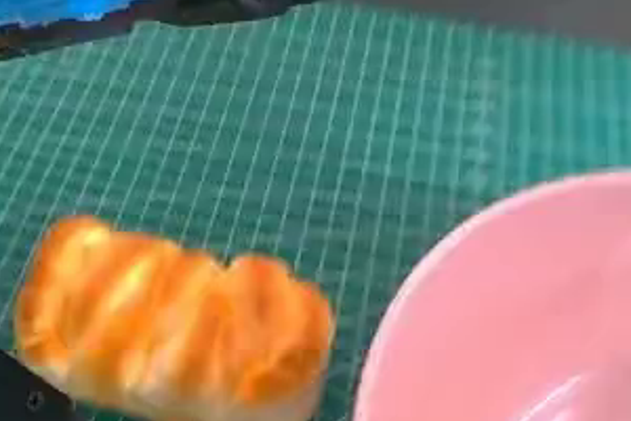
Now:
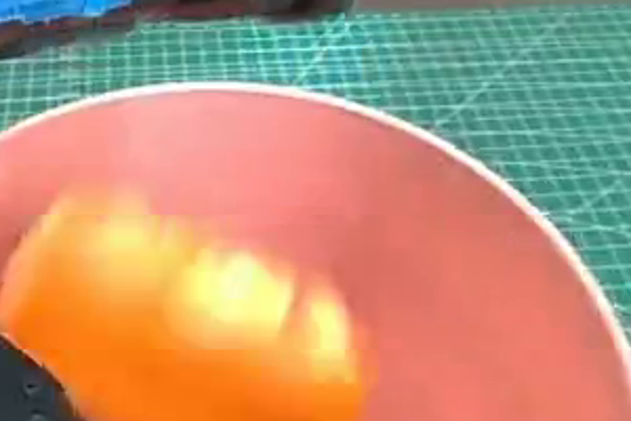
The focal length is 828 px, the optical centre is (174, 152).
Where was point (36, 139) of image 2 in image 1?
[557, 203]
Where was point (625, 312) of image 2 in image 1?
out of view
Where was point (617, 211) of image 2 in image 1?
out of view
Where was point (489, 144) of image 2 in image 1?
out of view
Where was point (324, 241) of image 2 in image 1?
out of view
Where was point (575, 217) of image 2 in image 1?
out of view
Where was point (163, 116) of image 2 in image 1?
out of view
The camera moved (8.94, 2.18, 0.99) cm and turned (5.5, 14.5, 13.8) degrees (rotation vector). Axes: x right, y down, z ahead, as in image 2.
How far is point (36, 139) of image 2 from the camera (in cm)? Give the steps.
Same point in image 1: (557, 203)
Lens distortion: small
Corrected for the turn = (557, 203) rotated by (-5.5, -14.5, -13.8) degrees = (338, 213)
Shift in x = 338 - 36 = 302 px
Pixels from centre = 338 - 174 = 164 px
Depth = (focal length * move right - pixels from centre * move ahead) / shift = (828 * 8.94 - 164 * 0.99) / 302 = (7402.32 - 162.36) / 302 = 7239.96 / 302 = 24.0 cm
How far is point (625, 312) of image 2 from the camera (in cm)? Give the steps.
Same point in image 1: out of view, so can't triangulate
Estimated depth ≈ 31.1 cm
